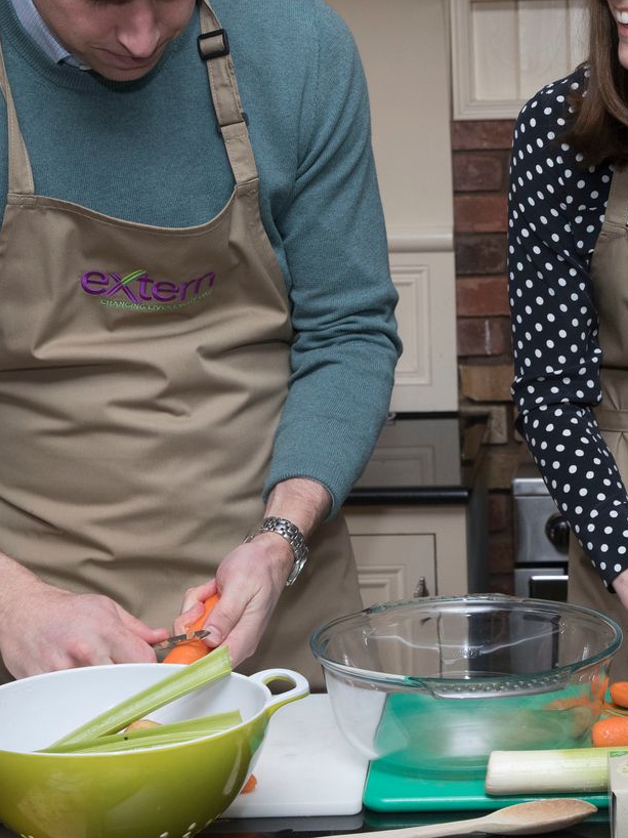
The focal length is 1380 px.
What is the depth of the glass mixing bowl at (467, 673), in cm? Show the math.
Edge pixels: (311, 652), (622, 634)
Actual size ≈ 22.2 cm
Apparent size = √((622 - 311)² + (652 - 634)²) = 312 px
Distance = focal length · actual size / apparent size = 1380 · 22.2 / 312 = 98.2 cm
